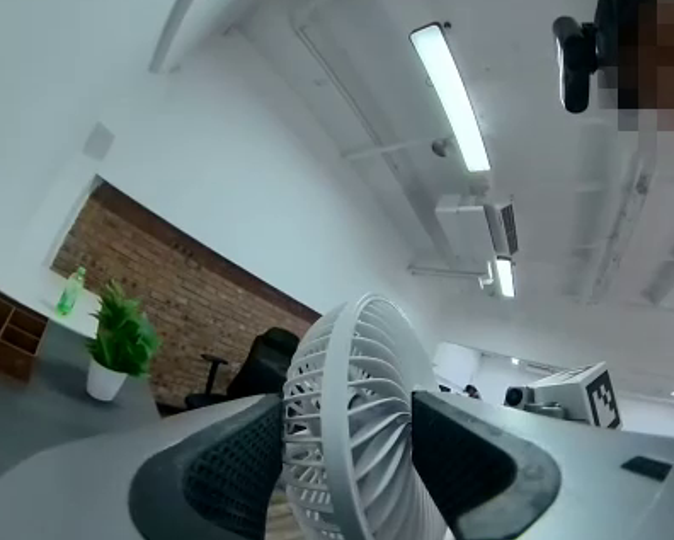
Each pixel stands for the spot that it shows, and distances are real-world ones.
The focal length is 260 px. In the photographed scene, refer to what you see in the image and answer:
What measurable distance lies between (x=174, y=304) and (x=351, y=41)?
2614mm

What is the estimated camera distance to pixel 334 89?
6.959 ft

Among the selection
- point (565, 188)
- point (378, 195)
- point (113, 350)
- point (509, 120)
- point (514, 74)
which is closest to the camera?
point (113, 350)

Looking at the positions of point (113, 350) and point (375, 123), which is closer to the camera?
point (113, 350)

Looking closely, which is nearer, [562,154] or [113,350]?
[113,350]

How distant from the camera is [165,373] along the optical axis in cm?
182.4

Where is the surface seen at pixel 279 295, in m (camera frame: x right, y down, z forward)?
(-0.580, 0.259, 2.569)

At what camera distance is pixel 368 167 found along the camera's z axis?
2.96 metres

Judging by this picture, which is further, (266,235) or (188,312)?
(266,235)

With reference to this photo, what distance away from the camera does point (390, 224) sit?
372.5 centimetres

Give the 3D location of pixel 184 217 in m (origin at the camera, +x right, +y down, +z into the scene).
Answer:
(-1.178, -0.412, 1.813)

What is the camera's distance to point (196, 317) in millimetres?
2001

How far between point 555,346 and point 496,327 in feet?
3.97

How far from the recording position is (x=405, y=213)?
11.398ft

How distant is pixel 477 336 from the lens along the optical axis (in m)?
4.72

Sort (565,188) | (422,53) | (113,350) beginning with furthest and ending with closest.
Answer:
(565,188) > (422,53) > (113,350)

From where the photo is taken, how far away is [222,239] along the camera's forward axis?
6.748 feet

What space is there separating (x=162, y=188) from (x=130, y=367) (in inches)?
63.04

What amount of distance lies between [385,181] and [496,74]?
1.69 metres

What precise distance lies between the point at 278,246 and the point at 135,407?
1984 millimetres

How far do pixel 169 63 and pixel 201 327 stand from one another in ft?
6.68

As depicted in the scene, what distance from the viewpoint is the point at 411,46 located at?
5.341ft

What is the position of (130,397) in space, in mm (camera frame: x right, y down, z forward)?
(-608, 371, 589)
